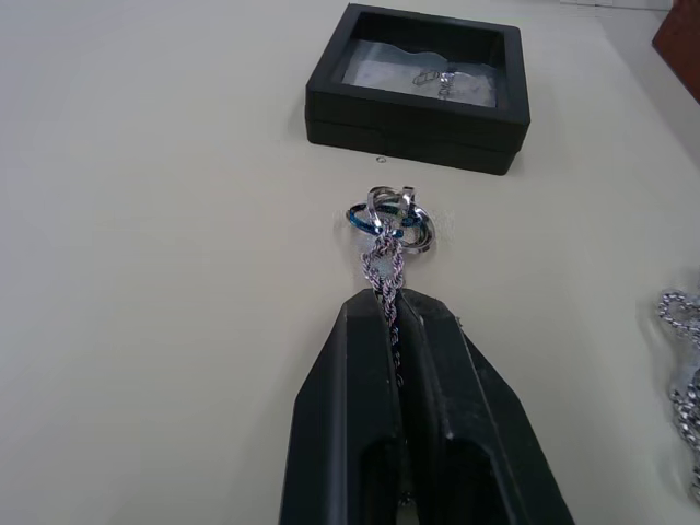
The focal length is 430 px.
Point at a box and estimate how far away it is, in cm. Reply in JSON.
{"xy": [395, 120], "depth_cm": 13.4}
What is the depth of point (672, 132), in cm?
15.8
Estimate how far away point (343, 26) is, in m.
0.164
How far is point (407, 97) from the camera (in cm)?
13.2
